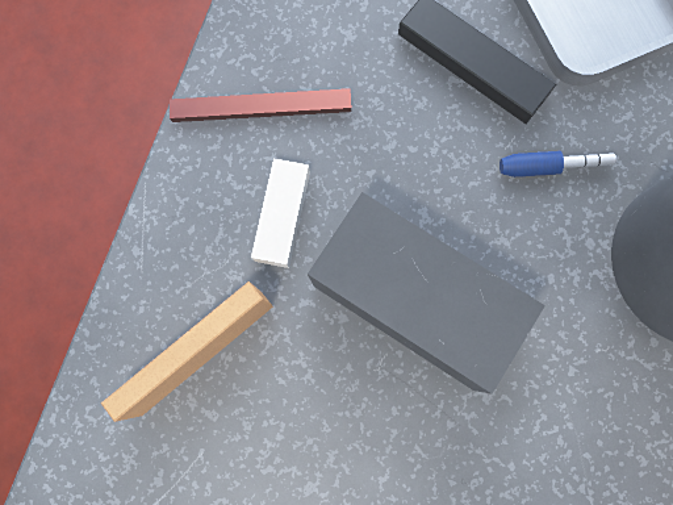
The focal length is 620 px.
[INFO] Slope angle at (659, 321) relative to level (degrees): 89
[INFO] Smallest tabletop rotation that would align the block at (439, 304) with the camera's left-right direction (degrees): 33
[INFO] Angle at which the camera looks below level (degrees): 79
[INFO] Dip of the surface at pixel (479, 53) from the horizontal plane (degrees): 0
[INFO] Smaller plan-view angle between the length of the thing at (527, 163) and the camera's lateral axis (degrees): 3
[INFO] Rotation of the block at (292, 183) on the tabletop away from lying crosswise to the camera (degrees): 79
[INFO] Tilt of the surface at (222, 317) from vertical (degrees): 90
